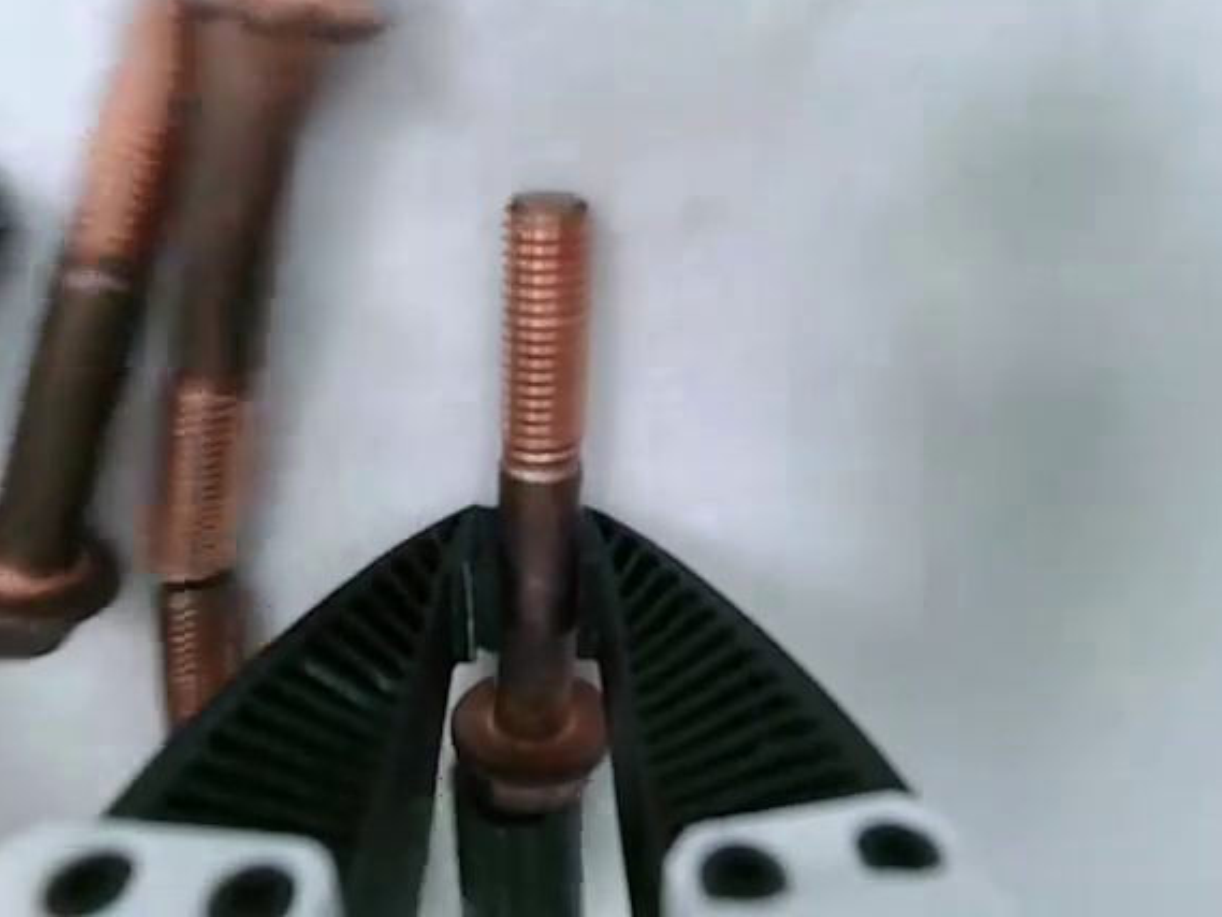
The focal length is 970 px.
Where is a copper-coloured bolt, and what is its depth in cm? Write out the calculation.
Position in the image: (529, 733)
Endpoints: (529, 194), (529, 812)
Span in pixels = 812 - 194 = 618 px
Physical span ≈ 7.9 cm
Distance from the camera = focal length × physical span / span in pixels = 970 × 7.9 / 618 = 12.4 cm
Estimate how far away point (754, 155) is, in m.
0.11
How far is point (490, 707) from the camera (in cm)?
13.0
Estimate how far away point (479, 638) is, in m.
0.12
